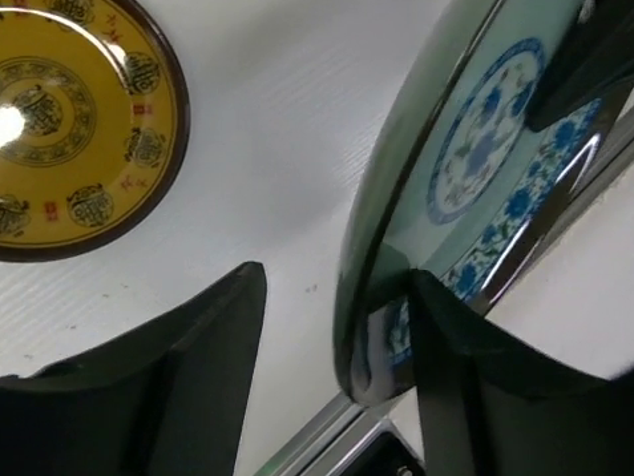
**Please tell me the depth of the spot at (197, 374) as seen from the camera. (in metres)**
0.095 metres

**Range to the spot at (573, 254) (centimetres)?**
46.9 centimetres

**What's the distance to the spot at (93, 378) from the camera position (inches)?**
2.9 inches

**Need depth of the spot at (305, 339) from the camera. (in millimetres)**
377 millimetres

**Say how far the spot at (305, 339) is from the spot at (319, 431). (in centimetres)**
7.8 centimetres

